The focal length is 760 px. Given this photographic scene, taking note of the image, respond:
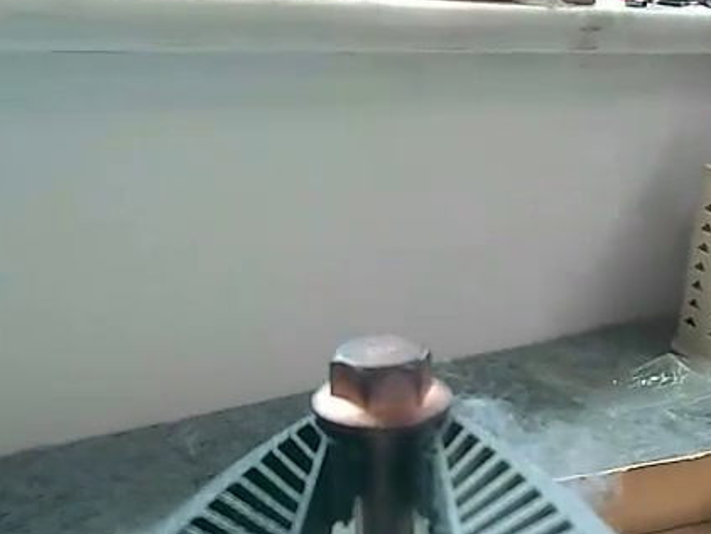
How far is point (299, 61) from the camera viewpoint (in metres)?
0.472

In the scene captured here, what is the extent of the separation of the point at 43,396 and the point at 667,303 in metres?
0.525

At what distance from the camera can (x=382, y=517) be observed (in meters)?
0.115

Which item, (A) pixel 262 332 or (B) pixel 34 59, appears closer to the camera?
(B) pixel 34 59

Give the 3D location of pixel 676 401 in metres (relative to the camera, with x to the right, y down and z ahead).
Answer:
(0.235, 0.098, 0.543)

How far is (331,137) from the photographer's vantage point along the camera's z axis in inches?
19.54

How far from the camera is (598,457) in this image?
479 mm

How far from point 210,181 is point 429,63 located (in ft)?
0.538

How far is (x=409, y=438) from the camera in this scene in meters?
0.116

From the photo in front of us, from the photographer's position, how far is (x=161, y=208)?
18.36 inches

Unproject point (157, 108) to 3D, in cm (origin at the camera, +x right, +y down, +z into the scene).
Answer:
(-11.2, -8.9, 44.6)

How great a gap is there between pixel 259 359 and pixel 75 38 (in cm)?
23.4

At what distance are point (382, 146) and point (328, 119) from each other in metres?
0.044

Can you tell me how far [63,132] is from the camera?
0.430m

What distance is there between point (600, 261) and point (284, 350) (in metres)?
0.282

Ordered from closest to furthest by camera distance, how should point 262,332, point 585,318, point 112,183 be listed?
point 112,183 → point 262,332 → point 585,318

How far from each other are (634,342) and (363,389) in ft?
1.890

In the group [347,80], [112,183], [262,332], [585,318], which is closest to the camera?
[112,183]

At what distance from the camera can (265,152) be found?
482 mm

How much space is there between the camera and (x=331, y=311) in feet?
1.772

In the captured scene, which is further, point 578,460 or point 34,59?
point 578,460

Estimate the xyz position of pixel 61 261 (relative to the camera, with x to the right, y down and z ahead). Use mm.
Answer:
(-169, -3, 452)

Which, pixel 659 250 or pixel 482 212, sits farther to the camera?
pixel 659 250
